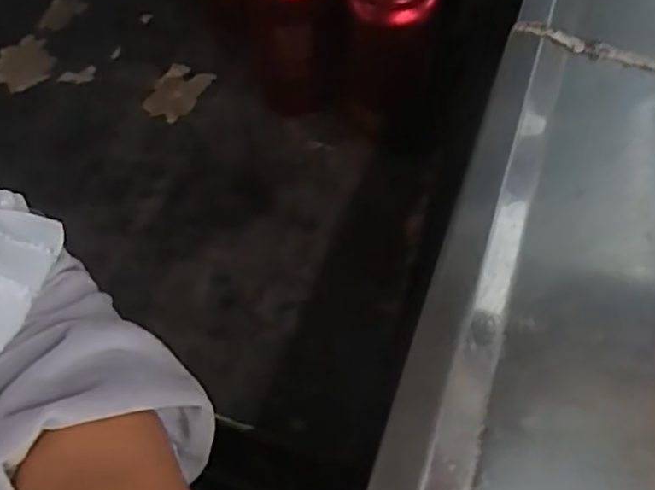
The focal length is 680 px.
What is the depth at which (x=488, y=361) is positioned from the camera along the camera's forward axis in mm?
358

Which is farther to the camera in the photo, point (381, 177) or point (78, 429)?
point (381, 177)

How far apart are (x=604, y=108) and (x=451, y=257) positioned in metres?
0.186

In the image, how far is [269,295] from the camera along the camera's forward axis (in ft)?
1.912

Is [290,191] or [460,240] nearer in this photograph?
[460,240]

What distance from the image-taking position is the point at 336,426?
51.9 centimetres

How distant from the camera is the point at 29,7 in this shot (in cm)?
83.6

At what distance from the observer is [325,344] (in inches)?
21.94

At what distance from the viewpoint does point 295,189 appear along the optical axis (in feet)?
2.136

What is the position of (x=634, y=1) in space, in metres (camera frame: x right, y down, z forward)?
(0.262, -0.209, 0.572)

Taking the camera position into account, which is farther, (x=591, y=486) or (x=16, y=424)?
(x=591, y=486)

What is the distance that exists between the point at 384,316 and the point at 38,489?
0.355 meters

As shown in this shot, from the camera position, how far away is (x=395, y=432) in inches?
12.98

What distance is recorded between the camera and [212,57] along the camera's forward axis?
0.733 m

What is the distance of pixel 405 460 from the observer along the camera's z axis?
0.323 metres

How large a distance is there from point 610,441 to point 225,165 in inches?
17.79

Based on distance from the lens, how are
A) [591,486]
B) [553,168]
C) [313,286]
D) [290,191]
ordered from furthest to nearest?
[290,191] → [313,286] → [553,168] → [591,486]

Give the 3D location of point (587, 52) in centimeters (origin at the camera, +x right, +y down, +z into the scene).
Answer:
(19.4, -14.4, 50.1)

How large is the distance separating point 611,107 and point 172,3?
539mm

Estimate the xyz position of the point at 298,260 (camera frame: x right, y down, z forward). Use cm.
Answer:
(-2.6, 1.4, 60.3)

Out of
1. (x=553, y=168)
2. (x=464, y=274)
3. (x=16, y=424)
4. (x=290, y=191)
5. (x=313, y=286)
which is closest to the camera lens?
(x=16, y=424)

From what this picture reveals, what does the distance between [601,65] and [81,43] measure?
23.43 inches

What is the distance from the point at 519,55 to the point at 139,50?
1.524 feet
